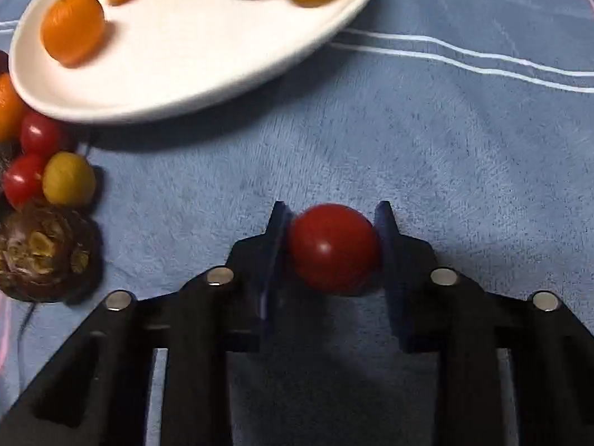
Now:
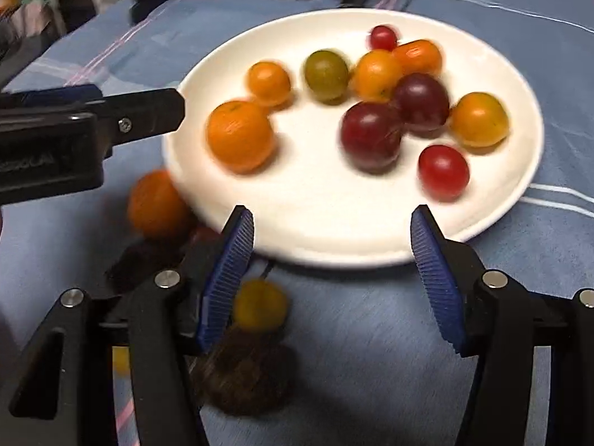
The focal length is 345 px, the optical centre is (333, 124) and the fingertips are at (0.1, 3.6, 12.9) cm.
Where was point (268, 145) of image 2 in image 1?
[96, 30]
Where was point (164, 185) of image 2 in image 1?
[6, 88]
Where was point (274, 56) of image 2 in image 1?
out of view
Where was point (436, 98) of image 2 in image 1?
out of view
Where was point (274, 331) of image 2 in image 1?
[82, 205]
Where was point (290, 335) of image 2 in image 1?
[100, 209]
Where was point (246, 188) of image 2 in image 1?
[77, 77]
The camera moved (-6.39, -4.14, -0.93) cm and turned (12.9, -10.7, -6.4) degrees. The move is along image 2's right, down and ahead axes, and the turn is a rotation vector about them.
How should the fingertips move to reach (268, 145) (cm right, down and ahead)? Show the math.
Match in image 1: (96, 30)
Lens distortion: too large to triangulate
Depth by eye ≈ 20.1 cm
Right of the camera = (x - centre x) · depth / focal length = (268 - 333) · 20.1 / 345 = -3.8 cm
Down from the camera = (y - centre y) · depth / focal length = (145 - 124) · 20.1 / 345 = 1.2 cm
Offset = (right, down, depth) - fingertips = (-3.8, 1.2, 20.1) - (0.1, 3.6, 12.9) = (-3.9, -2.4, 7.2) cm
Is that point where the fingertips would close? no
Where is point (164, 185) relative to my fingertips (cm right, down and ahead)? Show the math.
Match in image 1: (6, 88)
Lens distortion: too large to triangulate
Depth by eye ≈ 17.2 cm
Right of the camera ≈ -9.3 cm
Down from the camera ≈ 3.3 cm
Offset = (right, down, depth) - fingertips = (-9.3, 3.3, 17.2) - (0.1, 3.6, 12.9) = (-9.4, -0.3, 4.3) cm
Is that point where the fingertips would close? no
